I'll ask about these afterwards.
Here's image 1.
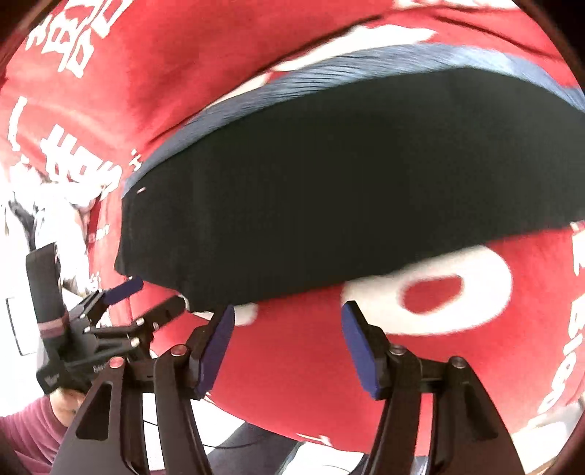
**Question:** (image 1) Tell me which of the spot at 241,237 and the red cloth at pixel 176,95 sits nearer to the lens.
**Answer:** the spot at 241,237

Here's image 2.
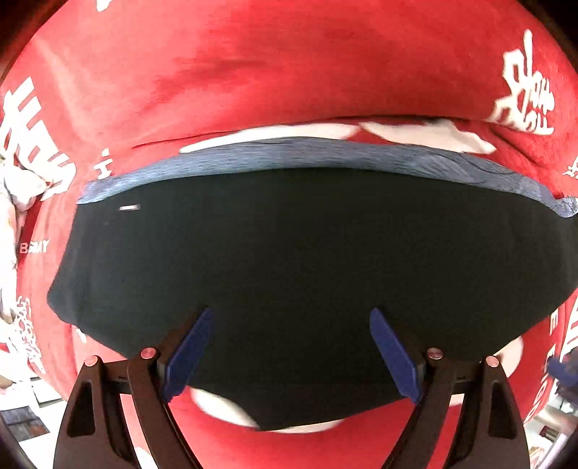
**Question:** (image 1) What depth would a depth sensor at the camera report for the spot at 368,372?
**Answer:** roughly 2.6in

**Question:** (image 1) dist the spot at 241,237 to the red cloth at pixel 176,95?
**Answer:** roughly 9.9in

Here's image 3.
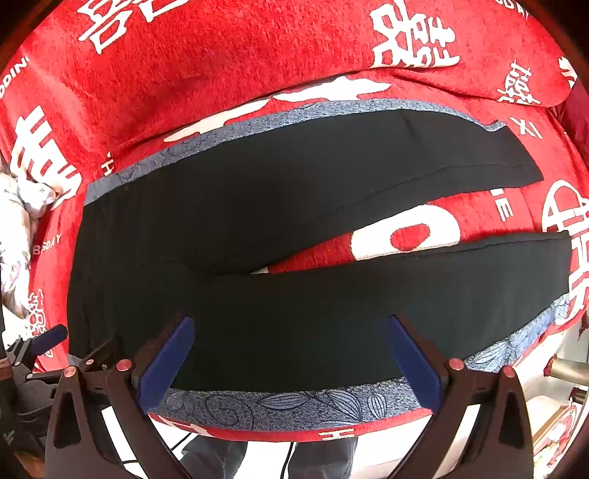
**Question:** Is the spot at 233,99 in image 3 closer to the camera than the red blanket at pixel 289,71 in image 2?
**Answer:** no

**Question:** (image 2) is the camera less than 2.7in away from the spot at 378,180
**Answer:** no

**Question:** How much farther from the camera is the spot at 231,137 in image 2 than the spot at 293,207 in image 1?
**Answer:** 1.9in

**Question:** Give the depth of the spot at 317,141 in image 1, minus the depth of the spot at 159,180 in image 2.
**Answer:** -1.2in

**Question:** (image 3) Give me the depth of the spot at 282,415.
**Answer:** roughly 6.3in

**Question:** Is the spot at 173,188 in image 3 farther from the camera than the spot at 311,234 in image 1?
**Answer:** yes

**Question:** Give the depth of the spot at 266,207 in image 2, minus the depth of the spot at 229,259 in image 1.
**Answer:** -1.2in

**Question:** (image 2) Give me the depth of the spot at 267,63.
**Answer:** roughly 5.7in

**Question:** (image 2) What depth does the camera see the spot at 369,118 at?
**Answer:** roughly 7.8in

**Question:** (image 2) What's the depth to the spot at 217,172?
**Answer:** roughly 7.0in

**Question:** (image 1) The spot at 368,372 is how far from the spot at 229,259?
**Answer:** roughly 6.0in

